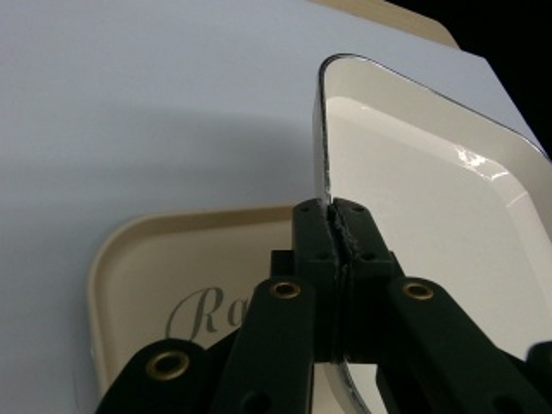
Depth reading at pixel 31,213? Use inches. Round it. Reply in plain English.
By my estimate, pixel 31,213 is 7 in from the camera.
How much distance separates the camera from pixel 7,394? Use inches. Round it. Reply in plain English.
The depth of pixel 7,394 is 6 in.
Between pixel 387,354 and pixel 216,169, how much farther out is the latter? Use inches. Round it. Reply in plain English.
Along the optical axis, pixel 216,169 is offset behind pixel 387,354 by 6 in.
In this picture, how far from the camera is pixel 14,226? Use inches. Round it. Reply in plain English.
In this image, the depth of pixel 14,226 is roughly 7 in.
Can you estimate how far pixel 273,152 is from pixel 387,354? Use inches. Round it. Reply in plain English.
The estimated distance from pixel 273,152 to pixel 387,354 is 8 in.
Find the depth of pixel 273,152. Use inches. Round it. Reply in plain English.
Pixel 273,152 has a depth from the camera of 10 in.
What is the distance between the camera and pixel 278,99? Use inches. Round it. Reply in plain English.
Pixel 278,99 has a depth from the camera of 11 in.
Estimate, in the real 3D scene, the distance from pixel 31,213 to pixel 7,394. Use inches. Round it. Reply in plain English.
Pixel 31,213 and pixel 7,394 sit about 3 in from each other.
